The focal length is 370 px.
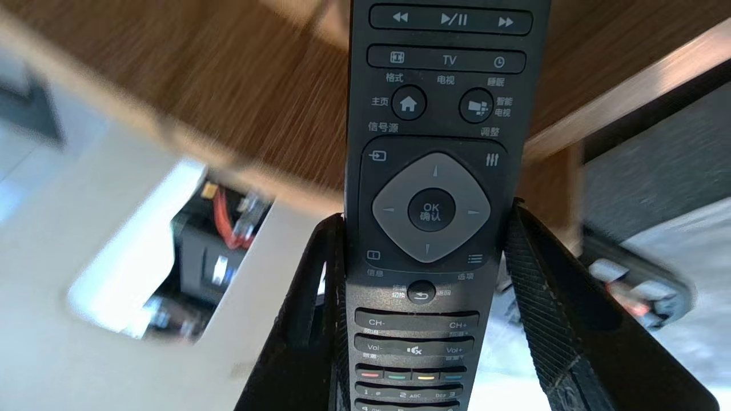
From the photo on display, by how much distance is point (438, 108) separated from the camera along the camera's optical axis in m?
0.096

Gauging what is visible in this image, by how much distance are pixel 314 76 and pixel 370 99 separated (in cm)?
12.4

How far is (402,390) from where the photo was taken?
0.412 ft

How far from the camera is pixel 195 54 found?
0.175 meters

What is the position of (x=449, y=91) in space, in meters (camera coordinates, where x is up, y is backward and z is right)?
(0.030, -0.095, 0.021)

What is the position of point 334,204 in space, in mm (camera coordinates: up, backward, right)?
(2, -183, -17)

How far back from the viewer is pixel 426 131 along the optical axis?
0.321 feet

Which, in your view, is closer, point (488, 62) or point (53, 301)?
point (488, 62)

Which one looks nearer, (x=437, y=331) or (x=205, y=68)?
(x=437, y=331)

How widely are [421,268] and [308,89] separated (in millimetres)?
134

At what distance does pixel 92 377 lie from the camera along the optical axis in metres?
0.150

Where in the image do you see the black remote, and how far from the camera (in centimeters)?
(439,85), 9.4 centimeters

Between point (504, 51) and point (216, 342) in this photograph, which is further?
point (216, 342)

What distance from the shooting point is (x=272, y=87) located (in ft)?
0.630

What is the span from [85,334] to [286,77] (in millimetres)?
154

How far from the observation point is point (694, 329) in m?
0.385

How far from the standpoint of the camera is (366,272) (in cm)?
11.1

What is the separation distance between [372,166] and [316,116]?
0.355ft
